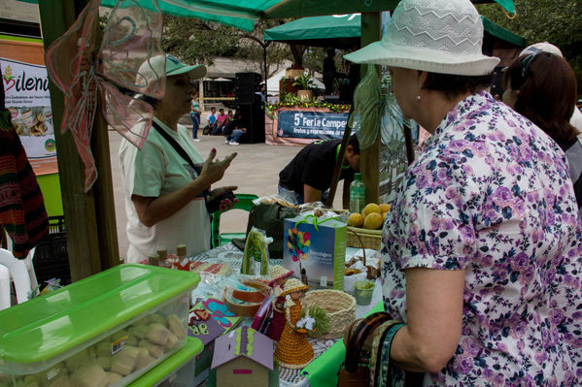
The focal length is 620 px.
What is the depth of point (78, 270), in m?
1.594
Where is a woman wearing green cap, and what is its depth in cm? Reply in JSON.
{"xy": [170, 172], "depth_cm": 233.5}
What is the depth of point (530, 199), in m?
1.339
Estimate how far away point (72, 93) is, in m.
1.453
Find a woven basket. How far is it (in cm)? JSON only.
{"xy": [333, 308], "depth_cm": 186.9}
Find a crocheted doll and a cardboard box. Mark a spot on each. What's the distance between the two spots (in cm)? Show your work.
Crocheted doll: pixel (291, 334), depth ≈ 167.2 cm
Cardboard box: pixel (316, 250), depth ≈ 207.4 cm
Gap in the image plane ≈ 20.5 cm
Depth gap = 207.4 - 167.2 = 40.2 cm
Distance = √(gap in the image plane² + depth gap²) = √(20.5² + 40.2²) = 45.1 cm
